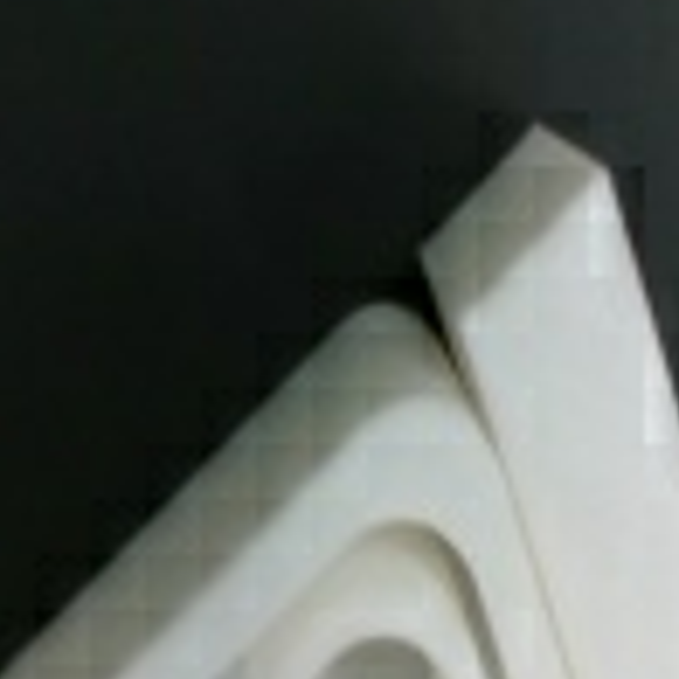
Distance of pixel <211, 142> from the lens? 16 centimeters.
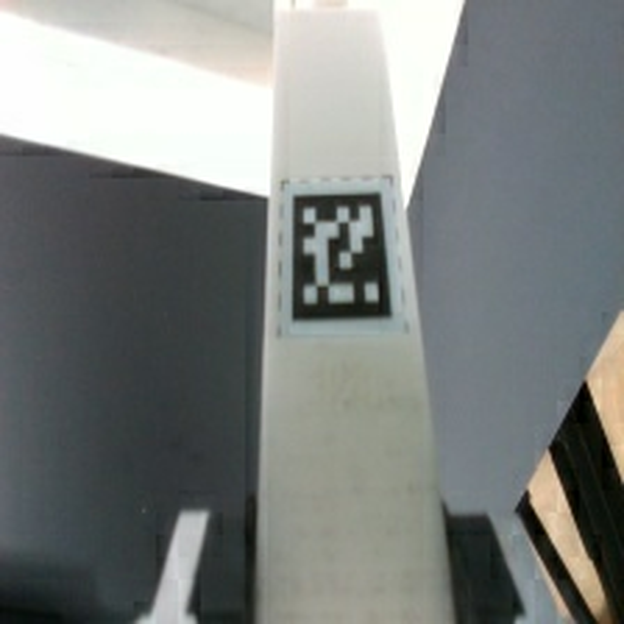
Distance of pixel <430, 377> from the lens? 28 centimeters.
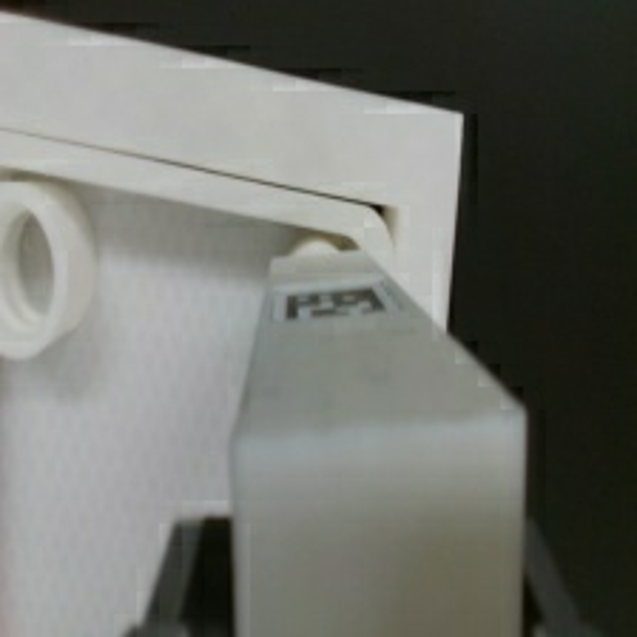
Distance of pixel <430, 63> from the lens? 18 centimeters.
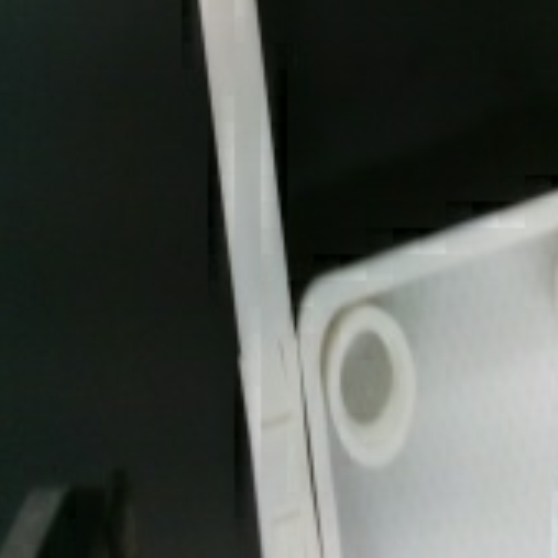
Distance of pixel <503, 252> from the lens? 22 centimeters.
